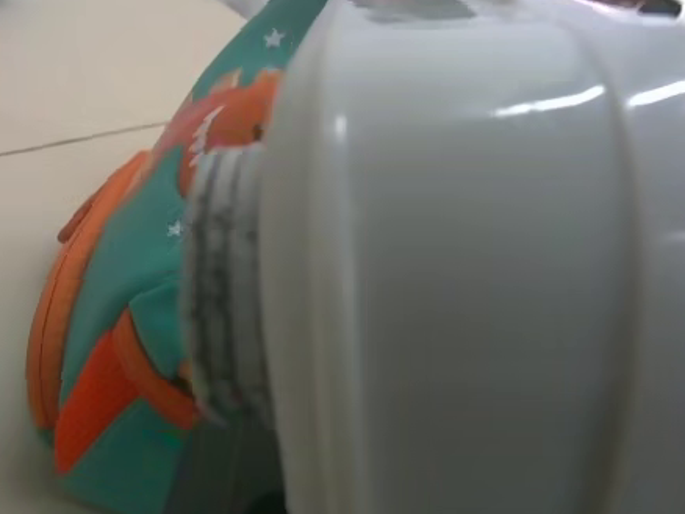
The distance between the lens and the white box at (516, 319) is 4.6 centimeters.
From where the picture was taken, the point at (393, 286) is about 4.6 centimeters away.
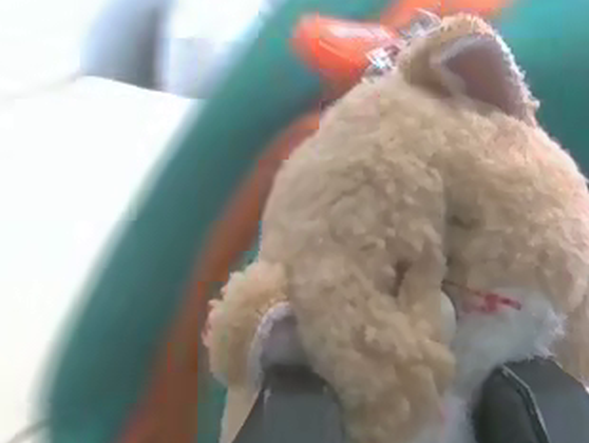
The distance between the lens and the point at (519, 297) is 8.5 centimeters.
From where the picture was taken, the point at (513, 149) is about 9.0 centimeters away.
